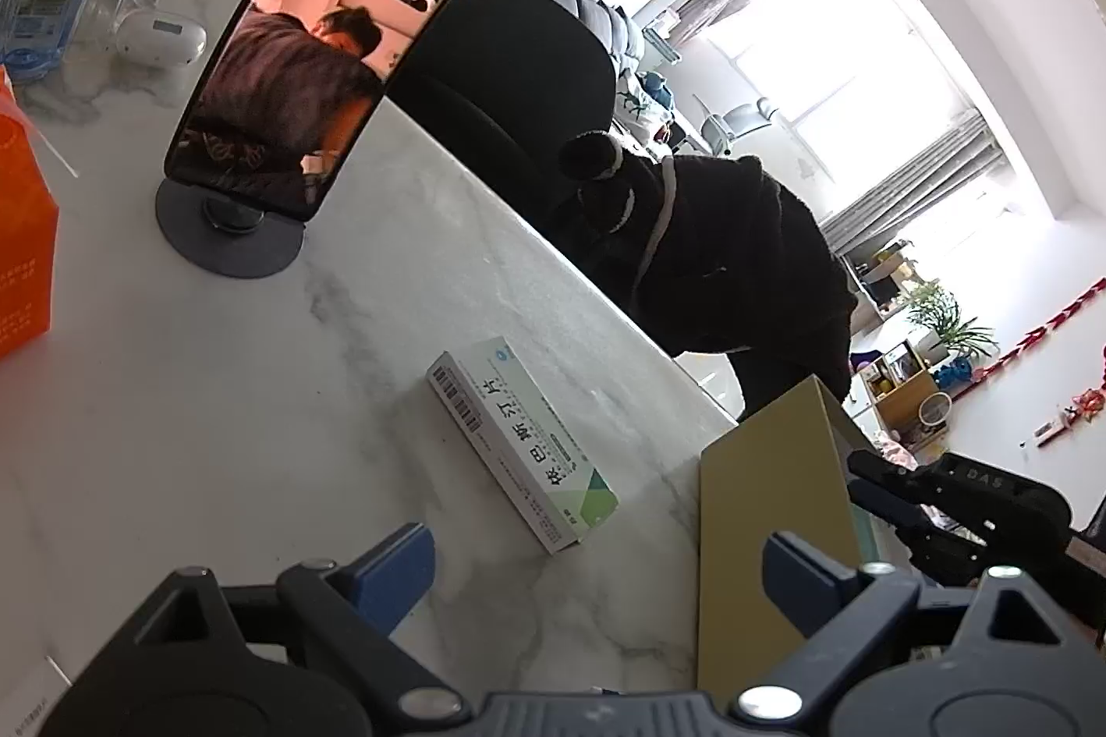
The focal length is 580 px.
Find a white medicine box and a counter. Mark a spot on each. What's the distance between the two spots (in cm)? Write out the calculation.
White medicine box: pixel (522, 451), depth ≈ 28.3 cm
Counter: pixel (207, 424), depth ≈ 18.7 cm
Difference across the image ≈ 11.5 cm
Depth difference = 28.3 − 18.7 = 9.6 cm
Straight-line distance = √(difference across the image² + depth difference²) = √(11.5² + 9.6²) = 15.0 cm
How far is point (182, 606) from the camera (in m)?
0.074
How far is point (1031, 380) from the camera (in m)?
2.635
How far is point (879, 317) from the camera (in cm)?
406.6
